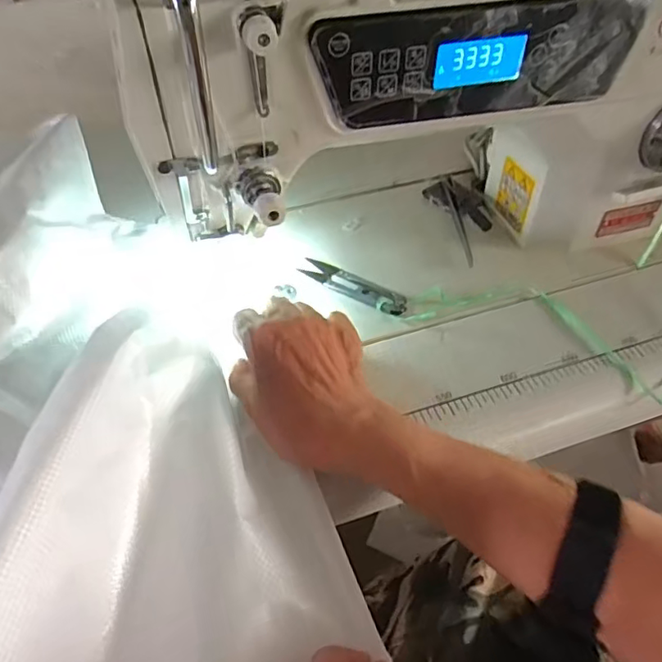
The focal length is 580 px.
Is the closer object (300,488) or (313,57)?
(313,57)

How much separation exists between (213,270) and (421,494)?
254 millimetres

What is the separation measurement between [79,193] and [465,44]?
329mm

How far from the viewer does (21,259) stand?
39.8 centimetres

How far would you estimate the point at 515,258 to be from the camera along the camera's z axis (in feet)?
1.558

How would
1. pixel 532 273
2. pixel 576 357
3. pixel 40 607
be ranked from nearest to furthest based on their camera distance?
pixel 40 607, pixel 576 357, pixel 532 273

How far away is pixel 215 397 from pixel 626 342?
0.972 feet

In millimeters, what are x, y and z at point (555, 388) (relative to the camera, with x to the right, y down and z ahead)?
(153, 39, 392)

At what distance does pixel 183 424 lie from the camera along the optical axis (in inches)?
13.10

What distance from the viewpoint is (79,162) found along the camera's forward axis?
1.581 ft

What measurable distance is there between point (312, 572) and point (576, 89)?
0.323 meters

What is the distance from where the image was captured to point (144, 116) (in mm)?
307

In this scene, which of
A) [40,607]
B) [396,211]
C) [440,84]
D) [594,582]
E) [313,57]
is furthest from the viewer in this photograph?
[396,211]

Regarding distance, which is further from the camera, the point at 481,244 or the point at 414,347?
the point at 481,244

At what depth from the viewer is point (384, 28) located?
304mm

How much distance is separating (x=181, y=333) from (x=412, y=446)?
0.635 feet

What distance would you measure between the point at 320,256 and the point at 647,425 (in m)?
0.852

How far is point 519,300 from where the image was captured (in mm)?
441

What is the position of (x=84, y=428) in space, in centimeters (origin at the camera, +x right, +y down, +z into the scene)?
(-11.9, 4.7, 28.0)

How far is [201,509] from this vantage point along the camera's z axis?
12.12 inches

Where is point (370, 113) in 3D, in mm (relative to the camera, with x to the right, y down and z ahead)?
(23, -126, 335)

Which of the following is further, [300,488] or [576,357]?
[576,357]

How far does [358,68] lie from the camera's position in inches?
12.38
